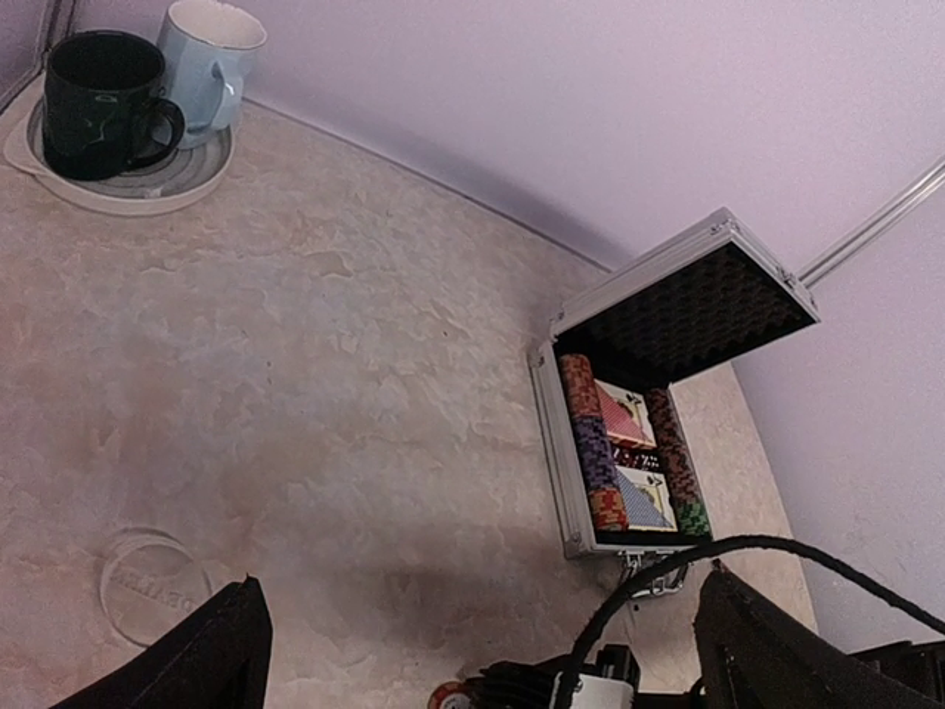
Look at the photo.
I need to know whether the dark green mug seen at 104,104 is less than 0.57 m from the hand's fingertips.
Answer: Yes
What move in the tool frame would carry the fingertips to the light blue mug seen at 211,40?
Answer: 0.193 m to the left, 0.163 m up, 0.313 m forward
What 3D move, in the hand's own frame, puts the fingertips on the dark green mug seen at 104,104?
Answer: 0.235 m to the left, 0.123 m up, 0.230 m forward
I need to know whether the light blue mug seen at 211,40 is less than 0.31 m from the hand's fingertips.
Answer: No
